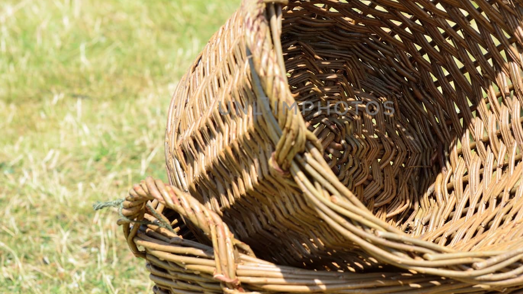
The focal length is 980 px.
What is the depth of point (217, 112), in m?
1.06
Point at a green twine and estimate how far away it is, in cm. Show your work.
Pixel: (121, 216)
Endpoints: (96, 202), (172, 228)
Size in pixels = sqrt((172 - 96)^2 + (228 - 202)^2) = 80 px
Physical size: about 9.0 cm
Depth = focal length * physical size / size in pixels = 980 * 9.0 / 80 = 110.2 cm
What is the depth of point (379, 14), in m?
1.41
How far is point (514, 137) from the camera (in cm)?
131.5
